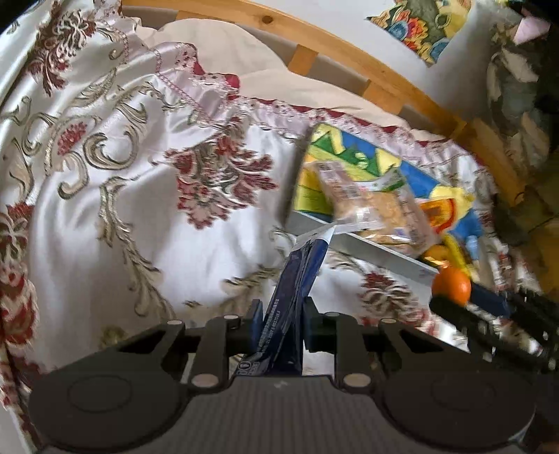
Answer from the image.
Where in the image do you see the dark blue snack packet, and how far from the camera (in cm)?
(297,279), 16 centimeters

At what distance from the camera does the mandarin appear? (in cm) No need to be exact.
15

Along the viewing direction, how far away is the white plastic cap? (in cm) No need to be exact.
white plastic cap not found

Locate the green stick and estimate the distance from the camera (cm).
green stick not visible

